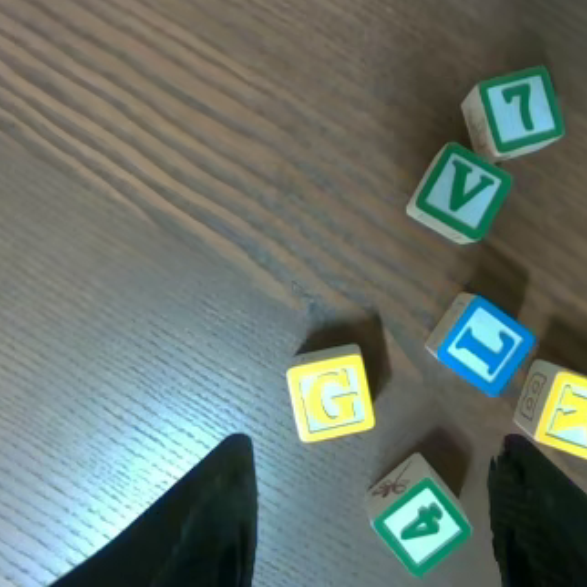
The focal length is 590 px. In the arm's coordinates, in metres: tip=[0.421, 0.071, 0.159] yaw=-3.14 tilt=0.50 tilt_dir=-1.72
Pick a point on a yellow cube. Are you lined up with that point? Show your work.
Yellow cube: pixel (325, 374)
Going straight down, the gripper lands at: (337, 358)
Offset right in the image ≈ -0.004 m
Offset up in the image ≈ -0.007 m
Image right, in the arm's axes = (cos(yaw), sin(yaw)) = (cos(-3.14), sin(-3.14)) = (-1.000, -0.002)
Image up, in the arm's axes = (-sin(yaw), cos(yaw)) = (0.002, -1.000)
Move = offset right * image right + offset up * image up = -0.004 * (-1.000, -0.002) + (-0.007) * (0.002, -1.000) = (0.004, 0.007) m
New position = tip + move = (0.421, 0.071) + (0.004, 0.007) = (0.425, 0.078) m
Distance to move = sqrt(0.004^2 + 0.007^2) = 0.008 m
Lined up (within 0.02 m)? 0.008 < 0.02, so yes
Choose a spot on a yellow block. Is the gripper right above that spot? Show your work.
Yellow block: pixel (586, 403)
Going straight down, the gripper lands at: (337, 358)
Offset right in the image ≈ 0.099 m
Offset up in the image ≈ -0.018 m
Image right, in the arm's axes = (cos(yaw), sin(yaw)) = (cos(-3.14), sin(-3.14)) = (-1.000, -0.002)
Image up, in the arm's axes = (-sin(yaw), cos(yaw)) = (0.002, -1.000)
Move = offset right * image right + offset up * image up = 0.099 * (-1.000, -0.002) + (-0.018) * (0.002, -1.000) = (-0.099, 0.018) m
New position = tip + move = (0.421, 0.071) + (-0.099, 0.018) = (0.322, 0.089) m
Distance to move = sqrt((-0.099)^2 + 0.018^2) = 0.101 m
Lined up (within 0.02 m)? 0.101 >= 0.02, so no
